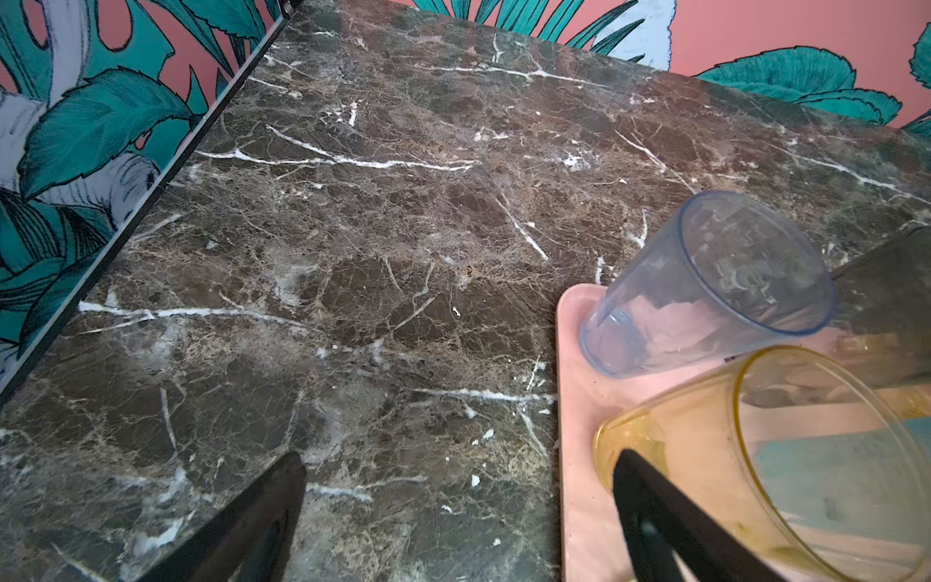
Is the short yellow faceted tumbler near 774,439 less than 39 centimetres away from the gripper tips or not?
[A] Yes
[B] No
A
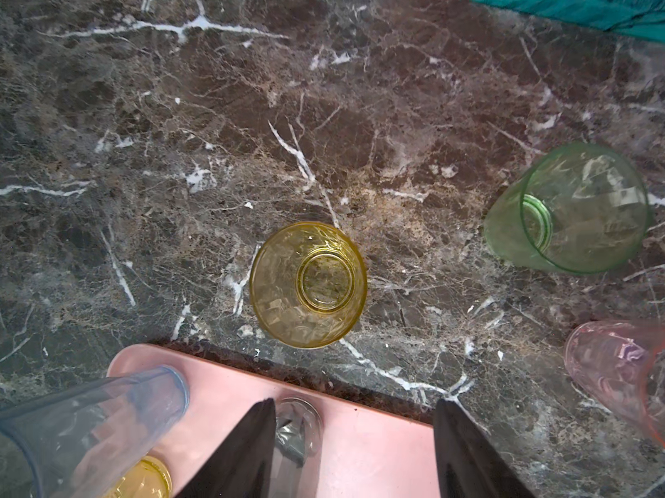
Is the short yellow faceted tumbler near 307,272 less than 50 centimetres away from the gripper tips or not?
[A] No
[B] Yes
B
